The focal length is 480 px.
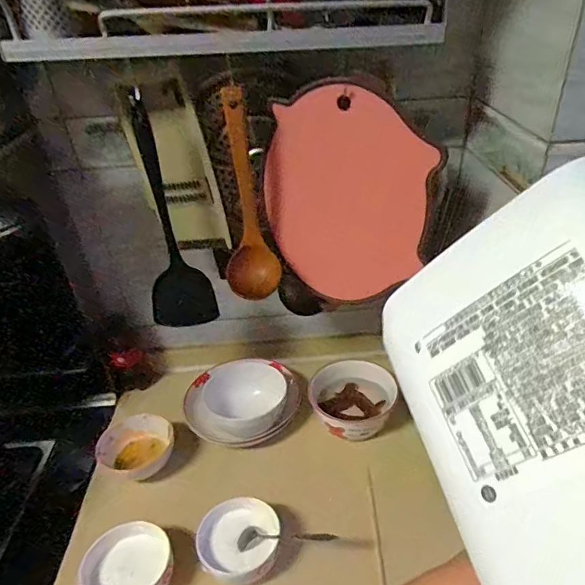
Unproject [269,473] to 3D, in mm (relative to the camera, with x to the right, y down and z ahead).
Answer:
(-37, 292, 753)

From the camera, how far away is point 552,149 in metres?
0.520

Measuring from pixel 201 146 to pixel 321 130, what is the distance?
6.58 inches

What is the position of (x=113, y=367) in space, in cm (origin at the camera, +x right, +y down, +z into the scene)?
(-32.7, 14.0, 89.1)

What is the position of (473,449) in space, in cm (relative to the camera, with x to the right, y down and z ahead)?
(6.2, 5.4, 15.6)

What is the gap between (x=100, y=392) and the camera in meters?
0.892

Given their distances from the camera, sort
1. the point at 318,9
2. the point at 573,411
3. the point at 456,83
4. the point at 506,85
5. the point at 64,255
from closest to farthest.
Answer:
the point at 573,411 → the point at 318,9 → the point at 506,85 → the point at 456,83 → the point at 64,255

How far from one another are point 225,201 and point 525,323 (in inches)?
24.29

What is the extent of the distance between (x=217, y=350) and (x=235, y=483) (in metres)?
0.285

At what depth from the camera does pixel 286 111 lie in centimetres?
61.6

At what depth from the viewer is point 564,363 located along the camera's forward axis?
0.451 ft

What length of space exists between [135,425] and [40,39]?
53.2 cm

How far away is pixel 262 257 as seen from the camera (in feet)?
2.328

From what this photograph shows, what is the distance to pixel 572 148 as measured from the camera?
0.513 m

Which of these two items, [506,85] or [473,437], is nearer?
[473,437]

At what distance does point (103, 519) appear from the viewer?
26.51 inches

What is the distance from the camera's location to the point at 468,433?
0.158m

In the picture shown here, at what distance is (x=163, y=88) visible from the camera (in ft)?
2.014

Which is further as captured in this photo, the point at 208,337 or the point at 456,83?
the point at 208,337

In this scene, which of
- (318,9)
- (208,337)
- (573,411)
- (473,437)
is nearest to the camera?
(573,411)

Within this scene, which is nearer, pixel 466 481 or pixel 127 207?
pixel 466 481

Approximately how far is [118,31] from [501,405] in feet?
1.895
